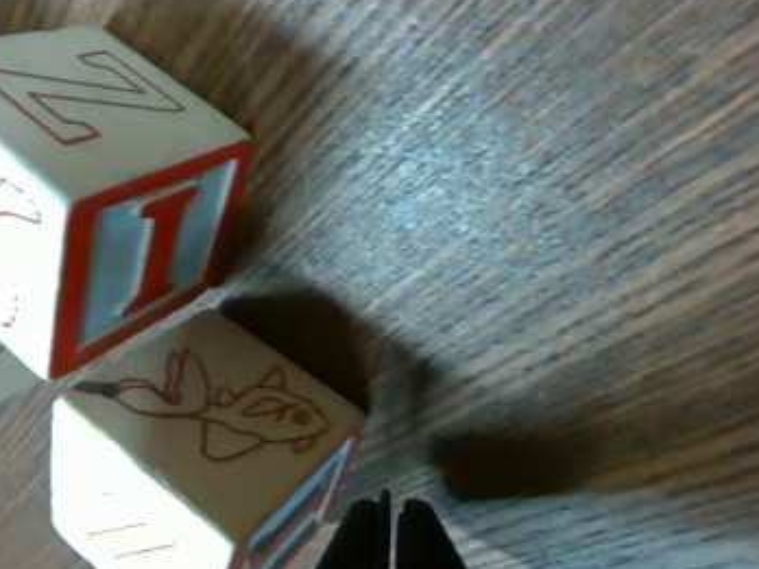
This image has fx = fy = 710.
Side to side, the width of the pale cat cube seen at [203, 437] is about 3.7 centimeters.
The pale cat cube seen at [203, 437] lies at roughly 8.9 centimeters from the camera.
